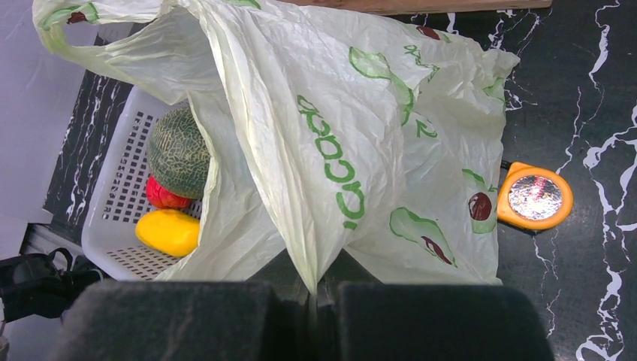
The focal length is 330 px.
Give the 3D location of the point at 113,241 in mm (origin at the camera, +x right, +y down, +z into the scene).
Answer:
(-291, 82, 458)

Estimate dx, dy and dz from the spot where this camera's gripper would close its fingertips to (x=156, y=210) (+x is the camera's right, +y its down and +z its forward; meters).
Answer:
(-0.233, 0.019, 0.320)

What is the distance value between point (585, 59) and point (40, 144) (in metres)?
0.97

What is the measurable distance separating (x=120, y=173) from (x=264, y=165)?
456mm

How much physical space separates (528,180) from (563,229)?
0.05 m

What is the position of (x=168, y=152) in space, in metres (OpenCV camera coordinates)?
(-0.170, -0.036, 0.366)

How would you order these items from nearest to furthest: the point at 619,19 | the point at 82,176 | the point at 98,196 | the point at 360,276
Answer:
the point at 360,276
the point at 619,19
the point at 98,196
the point at 82,176

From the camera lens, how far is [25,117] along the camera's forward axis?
68.9 centimetres

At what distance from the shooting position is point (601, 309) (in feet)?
0.88

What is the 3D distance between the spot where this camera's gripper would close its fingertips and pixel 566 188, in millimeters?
254

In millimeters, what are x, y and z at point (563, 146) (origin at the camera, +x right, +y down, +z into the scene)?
(230, -35, 302)

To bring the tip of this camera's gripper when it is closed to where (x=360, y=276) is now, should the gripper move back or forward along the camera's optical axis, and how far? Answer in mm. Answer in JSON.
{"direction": "back", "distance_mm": 67}

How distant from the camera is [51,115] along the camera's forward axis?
727mm

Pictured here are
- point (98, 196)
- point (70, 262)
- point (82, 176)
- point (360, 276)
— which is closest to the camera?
point (360, 276)

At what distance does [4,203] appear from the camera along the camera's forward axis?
68.4cm

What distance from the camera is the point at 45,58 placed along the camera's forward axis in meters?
0.70

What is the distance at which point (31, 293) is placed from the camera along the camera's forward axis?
0.45 metres

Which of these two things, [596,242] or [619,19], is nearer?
[596,242]

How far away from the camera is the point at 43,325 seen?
2.102ft

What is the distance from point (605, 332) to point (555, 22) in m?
0.29

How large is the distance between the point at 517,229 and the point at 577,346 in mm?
105

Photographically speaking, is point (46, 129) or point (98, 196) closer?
point (98, 196)

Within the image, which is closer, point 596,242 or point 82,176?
point 596,242

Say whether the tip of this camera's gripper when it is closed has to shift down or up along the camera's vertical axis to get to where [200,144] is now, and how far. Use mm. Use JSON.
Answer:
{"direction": "up", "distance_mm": 63}

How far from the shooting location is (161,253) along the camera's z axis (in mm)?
463

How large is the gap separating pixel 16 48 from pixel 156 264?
1.965ft

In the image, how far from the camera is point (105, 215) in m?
0.46
